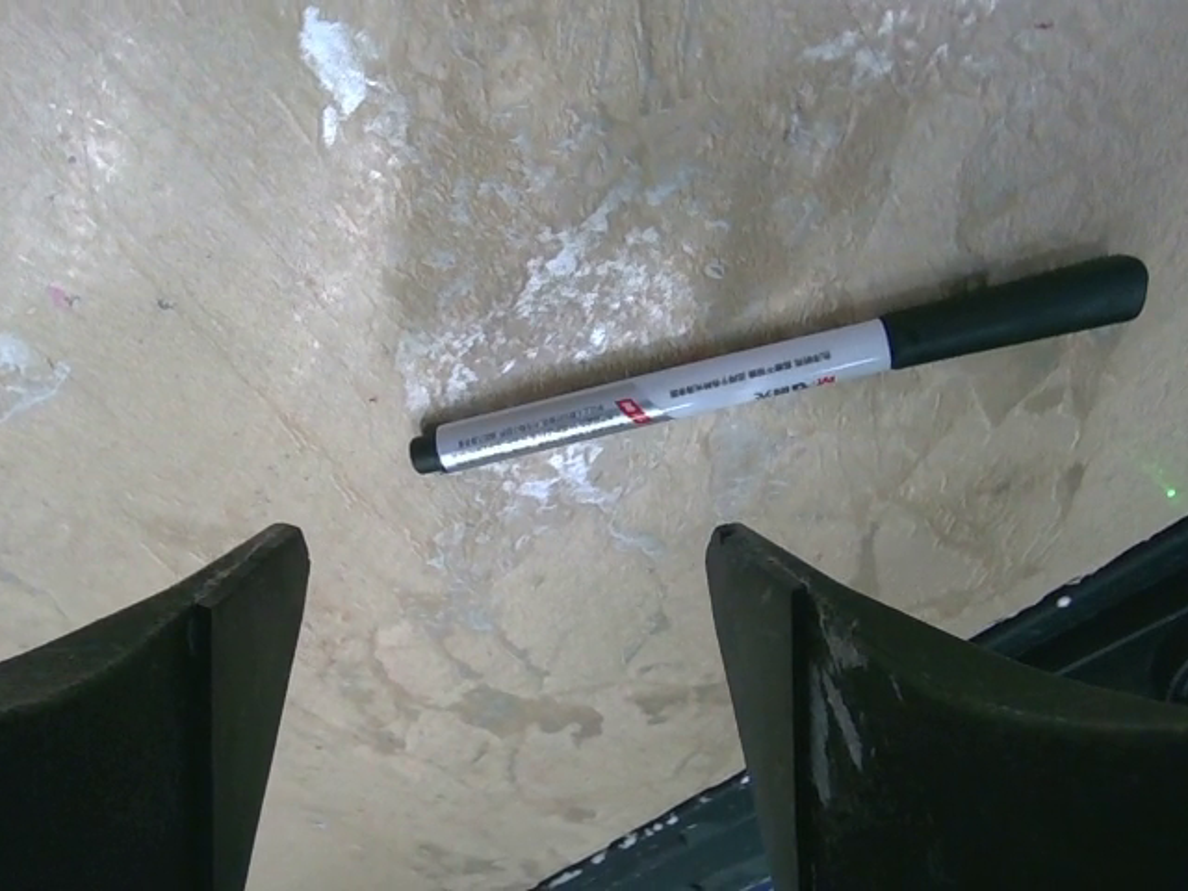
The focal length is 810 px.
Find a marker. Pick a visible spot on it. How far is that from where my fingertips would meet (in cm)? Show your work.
Where the fingertips would meet: at (506, 599), depth ≈ 14.8 cm
Marker: at (1088, 296), depth ≈ 13.9 cm
Ahead = object depth − fingertip depth = 13.9 − 14.8 = -0.9 cm
Right of the fingertips ≈ 10.2 cm
Down from the fingertips ≈ -5.4 cm
Straight-line distance = √(ahead² + right² + down²) = √((-0.9)² + 10.2² + (-5.4)²) = 11.6 cm
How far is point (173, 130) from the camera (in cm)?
14.5
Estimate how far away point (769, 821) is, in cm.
11.6
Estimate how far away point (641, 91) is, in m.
0.13
